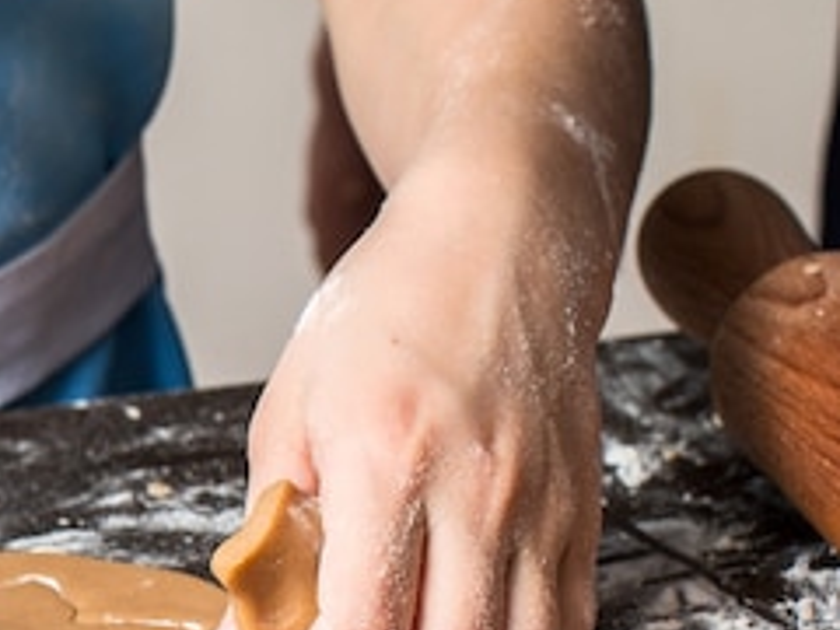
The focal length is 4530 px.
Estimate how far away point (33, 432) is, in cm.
105.3
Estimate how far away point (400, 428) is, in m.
0.89
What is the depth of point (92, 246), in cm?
109.0
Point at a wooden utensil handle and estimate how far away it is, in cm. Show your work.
Location: (712, 243)
Opposite edges: (652, 295), (775, 194)
Span in pixels = √((775 − 652)² + (295 − 194)²) = 159 px
True span ≈ 3.7 cm
Distance from the camera = focal length × true span / span in pixels = 4530 × 3.7 / 159 = 105.4 cm
